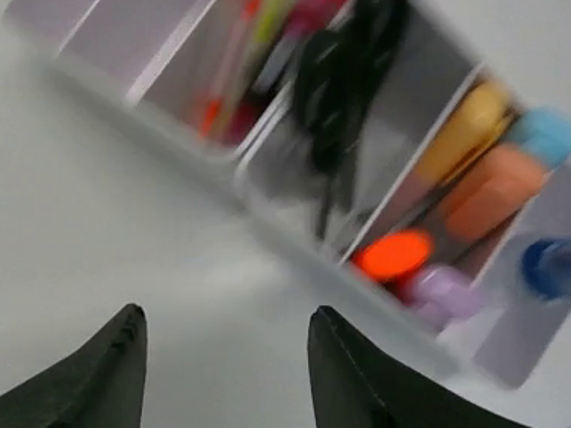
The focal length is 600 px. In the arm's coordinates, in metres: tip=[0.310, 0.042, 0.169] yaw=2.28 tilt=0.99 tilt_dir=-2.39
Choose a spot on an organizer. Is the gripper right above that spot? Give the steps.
Organizer: at (129, 2)
Going straight down, the gripper lands at: (251, 317)
Offset right in the picture ≈ -0.050 m
Offset up in the picture ≈ 0.139 m
Picture right, in the arm's axes = (cos(yaw), sin(yaw)) = (cos(2.28), sin(2.28)) = (-0.651, 0.759)
Picture up, in the arm's axes = (-sin(yaw), cos(yaw)) = (-0.759, -0.651)
Move = offset right · picture right + offset up · picture up = -0.050 · (-0.651, 0.759) + 0.139 · (-0.759, -0.651) = (-0.073, -0.128) m
Goal = tip + move = (0.310, 0.042) + (-0.073, -0.128) = (0.237, -0.086) m
Distance to move = √((-0.073)² + (-0.128)²) = 0.147 m
Lined up (within 0.02 m)? 0.147 ≥ 0.02, so no
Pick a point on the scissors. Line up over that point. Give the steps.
Scissors: at (346, 61)
Going straight down, the gripper lands at: (251, 317)
Offset right in the picture ≈ 0.038 m
Offset up in the picture ≈ 0.086 m
Picture right, in the arm's axes = (cos(yaw), sin(yaw)) = (cos(2.28), sin(2.28)) = (-0.651, 0.759)
Picture up, in the arm's axes = (-sin(yaw), cos(yaw)) = (-0.759, -0.651)
Move = offset right · picture right + offset up · picture up = 0.038 · (-0.651, 0.759) + 0.086 · (-0.759, -0.651) = (-0.090, -0.027) m
Goal = tip + move = (0.310, 0.042) + (-0.090, -0.027) = (0.220, 0.015) m
Distance to move = √((-0.090)² + (-0.027)²) = 0.094 m
Lined up before moving (within 0.02 m)? 0.094 ≥ 0.02, so no
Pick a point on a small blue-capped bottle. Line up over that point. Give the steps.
Small blue-capped bottle: at (562, 266)
Going straight down, the gripper lands at: (251, 317)
Offset right in the picture ≈ 0.110 m
Offset up in the picture ≈ 0.016 m
Picture right, in the arm's axes = (cos(yaw), sin(yaw)) = (cos(2.28), sin(2.28)) = (-0.651, 0.759)
Picture up, in the arm's axes = (-sin(yaw), cos(yaw)) = (-0.759, -0.651)
Move = offset right · picture right + offset up · picture up = 0.110 · (-0.651, 0.759) + 0.016 · (-0.759, -0.651) = (-0.084, 0.073) m
Goal = tip + move = (0.310, 0.042) + (-0.084, 0.073) = (0.226, 0.115) m
Distance to move = √((-0.084)² + 0.073²) = 0.111 m
Lined up before moving (within 0.02 m)? 0.111 ≥ 0.02, so no
